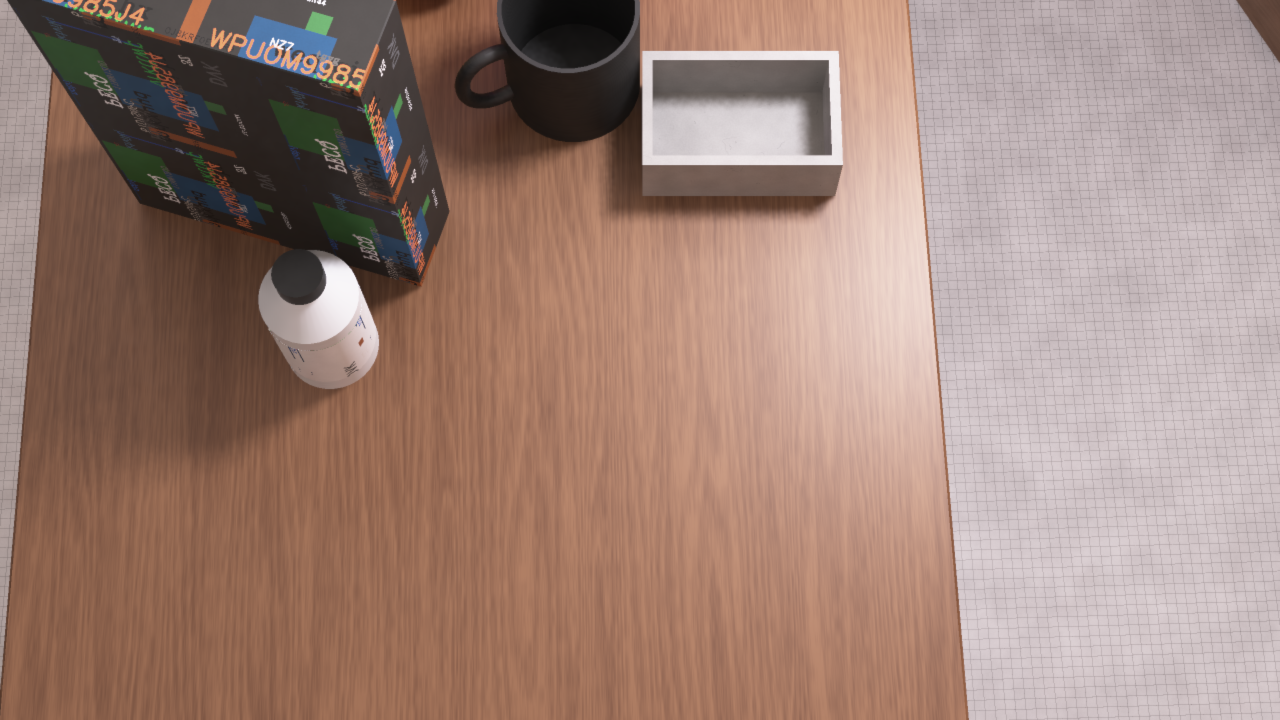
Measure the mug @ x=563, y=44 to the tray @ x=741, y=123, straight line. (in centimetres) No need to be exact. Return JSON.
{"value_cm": 13}
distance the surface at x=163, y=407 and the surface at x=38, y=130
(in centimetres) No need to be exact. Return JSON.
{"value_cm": 115}
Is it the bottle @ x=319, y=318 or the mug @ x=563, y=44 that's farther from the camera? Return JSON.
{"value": "mug"}
